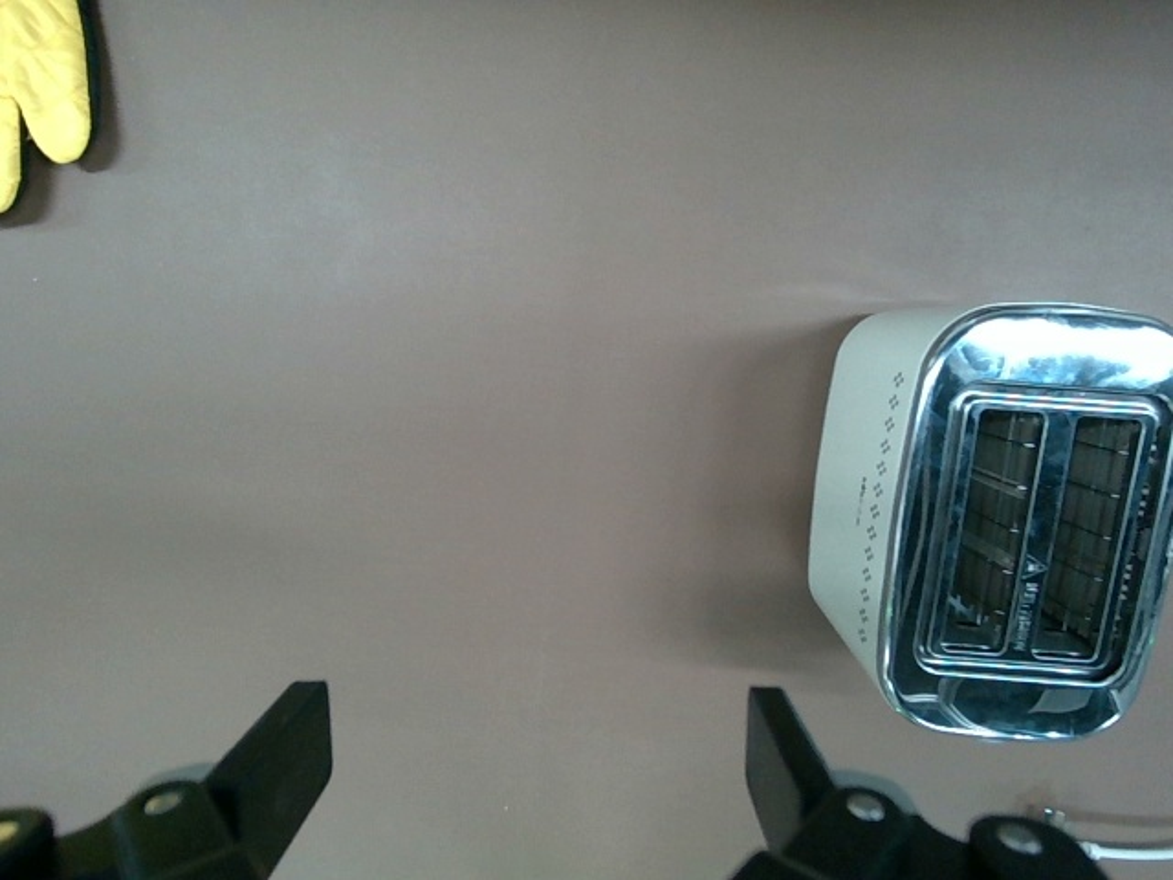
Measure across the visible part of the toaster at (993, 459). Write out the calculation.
True size ≈ 24.9 cm
Opposite edges: (981, 735), (1001, 305)
Apparent size = √((1001 − 981)² + (735 − 305)²) = 430 px
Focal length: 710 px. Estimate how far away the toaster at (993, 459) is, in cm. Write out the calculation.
Distance = focal length × true size / apparent size = 710 × 24.9 / 430 = 41.1 cm
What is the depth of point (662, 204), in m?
0.538
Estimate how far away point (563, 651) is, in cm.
59.7
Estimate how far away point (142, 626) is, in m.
0.604
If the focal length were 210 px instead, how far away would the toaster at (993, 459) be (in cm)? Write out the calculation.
Distance = focal length × true size / apparent size = 210 × 24.9 / 430 = 12.2 cm
